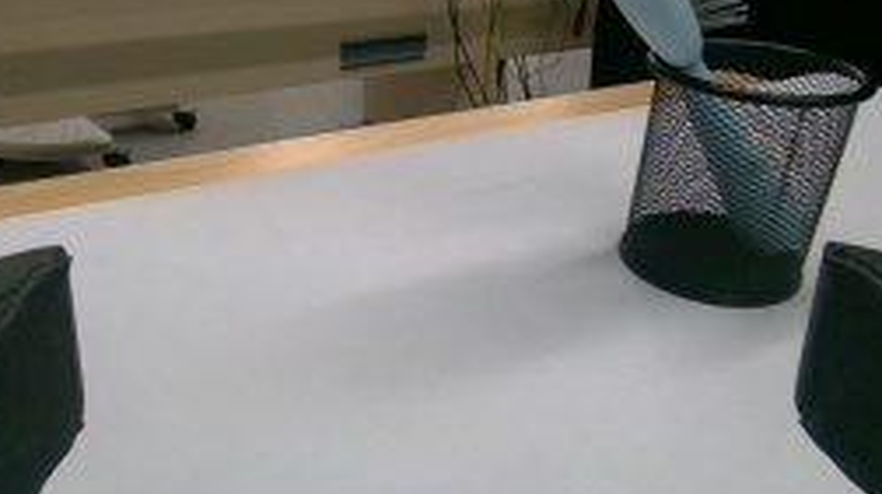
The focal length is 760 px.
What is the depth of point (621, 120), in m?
0.555
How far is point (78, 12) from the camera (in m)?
1.346
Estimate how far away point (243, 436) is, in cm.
25.8
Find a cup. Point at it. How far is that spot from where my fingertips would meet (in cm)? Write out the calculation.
Where the fingertips would meet: at (419, 278), depth ~ 11.4 cm
Cup: at (747, 127), depth ~ 29.8 cm
Ahead = object depth - fingertip depth = 29.8 - 11.4 = 18.4 cm
Right of the fingertips ~ 14.5 cm
Down from the fingertips ~ -4.7 cm
Distance = sqrt(ahead**2 + right**2 + down**2) = sqrt(18.4**2 + 14.5**2 + (-4.7)**2) = 23.9 cm
